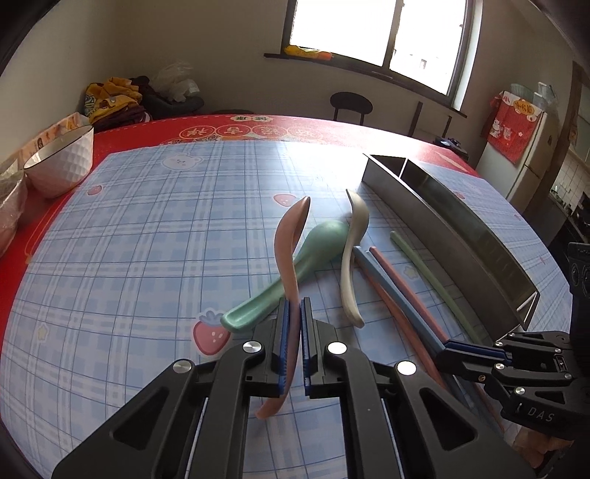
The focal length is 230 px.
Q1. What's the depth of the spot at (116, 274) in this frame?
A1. 14.4 centimeters.

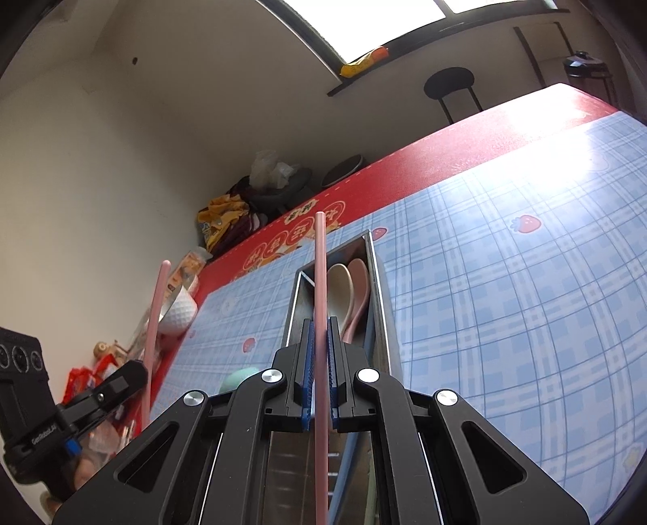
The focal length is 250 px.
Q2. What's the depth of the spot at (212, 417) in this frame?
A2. 6.4 centimeters.

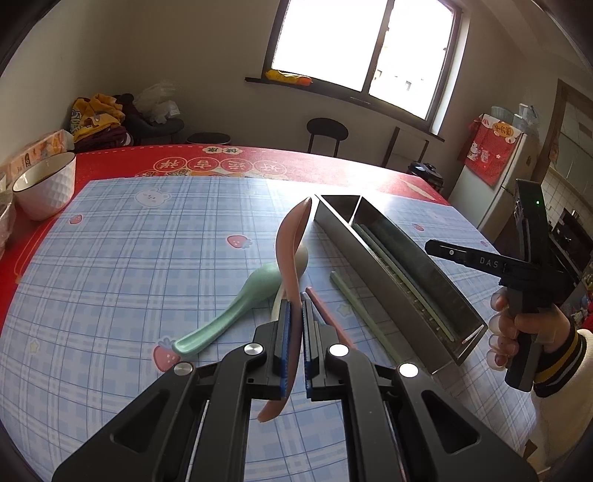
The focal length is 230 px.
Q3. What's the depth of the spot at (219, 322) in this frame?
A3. 18.0 centimeters.

